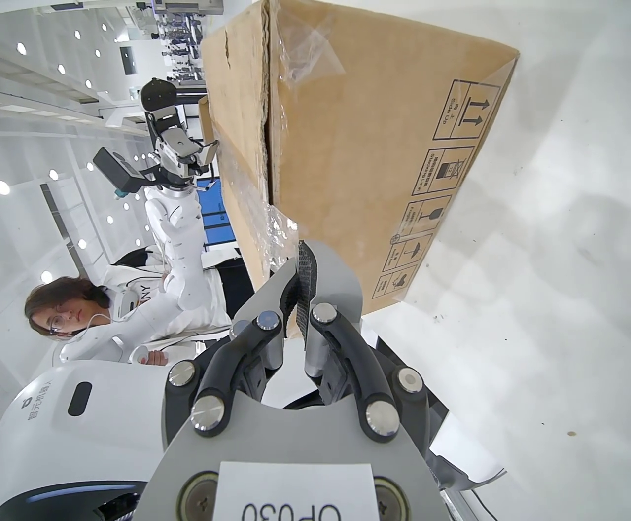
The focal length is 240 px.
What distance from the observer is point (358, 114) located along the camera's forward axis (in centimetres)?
11.8

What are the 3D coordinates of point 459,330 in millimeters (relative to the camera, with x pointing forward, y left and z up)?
(215, -151, -74)

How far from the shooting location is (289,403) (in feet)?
1.431

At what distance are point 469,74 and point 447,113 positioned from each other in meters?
0.022

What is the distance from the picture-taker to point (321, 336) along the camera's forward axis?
0.078m

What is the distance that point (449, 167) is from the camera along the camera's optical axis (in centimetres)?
16.4

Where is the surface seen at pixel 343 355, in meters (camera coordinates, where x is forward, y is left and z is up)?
(0.072, -0.013, -0.032)

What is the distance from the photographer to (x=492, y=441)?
0.196 metres

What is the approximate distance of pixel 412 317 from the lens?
271mm

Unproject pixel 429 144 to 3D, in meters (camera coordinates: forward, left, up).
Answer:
(0.145, -0.083, 0.069)

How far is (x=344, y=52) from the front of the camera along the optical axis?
3.90 inches

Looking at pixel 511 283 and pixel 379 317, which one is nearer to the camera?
pixel 511 283

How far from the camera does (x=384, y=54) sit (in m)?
0.103

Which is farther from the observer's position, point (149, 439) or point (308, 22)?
point (149, 439)

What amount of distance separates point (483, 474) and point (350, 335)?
34.82 inches

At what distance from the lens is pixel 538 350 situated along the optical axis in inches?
5.95

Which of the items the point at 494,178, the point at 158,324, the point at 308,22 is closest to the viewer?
the point at 308,22

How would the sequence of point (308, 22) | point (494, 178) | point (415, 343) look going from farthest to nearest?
point (415, 343), point (494, 178), point (308, 22)

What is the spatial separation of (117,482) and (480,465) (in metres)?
0.807

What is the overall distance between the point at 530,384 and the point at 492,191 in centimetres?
14.8

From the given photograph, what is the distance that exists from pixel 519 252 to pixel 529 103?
9.6cm

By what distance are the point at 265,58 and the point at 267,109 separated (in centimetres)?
2.0

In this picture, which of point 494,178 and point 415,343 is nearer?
point 494,178
